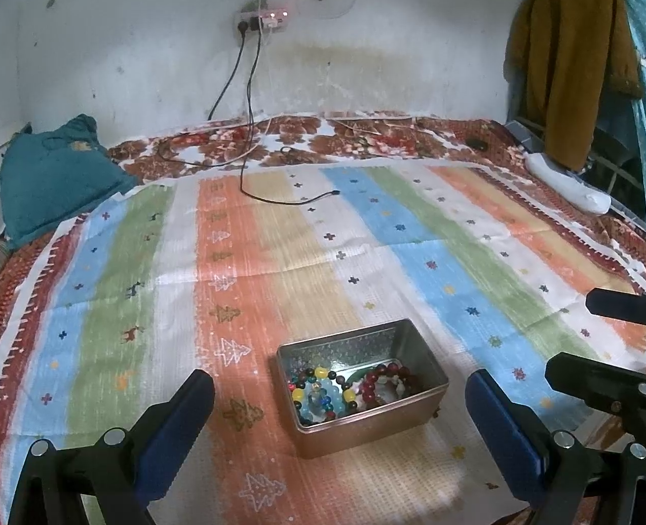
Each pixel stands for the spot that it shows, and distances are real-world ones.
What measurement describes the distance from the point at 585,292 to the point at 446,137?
825mm

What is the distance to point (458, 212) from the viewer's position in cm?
66.6

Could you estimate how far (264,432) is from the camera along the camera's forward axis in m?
0.261

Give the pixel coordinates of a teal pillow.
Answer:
[55, 176]

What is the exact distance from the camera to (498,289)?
45.3 cm

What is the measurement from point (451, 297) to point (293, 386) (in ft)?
0.886

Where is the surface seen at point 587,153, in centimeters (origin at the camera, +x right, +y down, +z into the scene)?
(99.0, -44.5, 81.2)

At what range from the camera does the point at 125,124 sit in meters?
0.882

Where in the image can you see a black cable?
[285,203]

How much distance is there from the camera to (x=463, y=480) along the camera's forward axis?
20.9cm

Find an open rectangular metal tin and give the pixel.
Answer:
(373, 426)

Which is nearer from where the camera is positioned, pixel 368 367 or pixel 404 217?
pixel 368 367

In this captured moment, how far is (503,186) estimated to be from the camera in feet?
2.800

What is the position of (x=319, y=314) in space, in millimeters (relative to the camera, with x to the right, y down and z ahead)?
(-4, 67, 400)

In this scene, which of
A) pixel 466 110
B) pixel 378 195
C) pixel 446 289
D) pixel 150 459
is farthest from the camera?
pixel 466 110

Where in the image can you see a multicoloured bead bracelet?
(320, 393)

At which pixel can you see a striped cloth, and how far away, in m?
(183, 267), 0.457 m

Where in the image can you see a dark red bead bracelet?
[388, 381]

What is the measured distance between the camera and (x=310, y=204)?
64.2 cm

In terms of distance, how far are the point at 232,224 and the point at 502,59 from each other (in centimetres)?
140.6

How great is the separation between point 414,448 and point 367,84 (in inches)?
46.15

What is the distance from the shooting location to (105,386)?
0.912ft

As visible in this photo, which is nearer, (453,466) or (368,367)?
(453,466)
